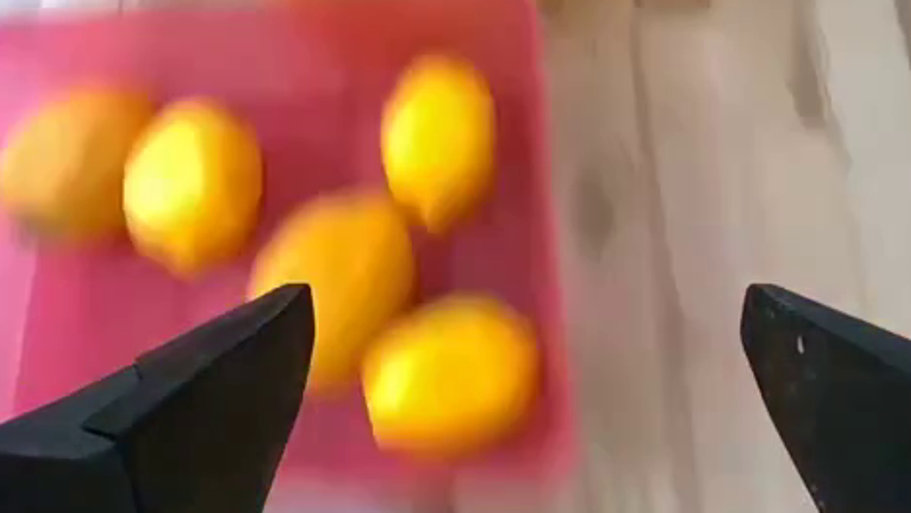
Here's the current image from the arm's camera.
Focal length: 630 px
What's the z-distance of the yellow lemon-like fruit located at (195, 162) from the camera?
~25.5 cm
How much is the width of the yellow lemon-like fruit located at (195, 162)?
~5.6 cm
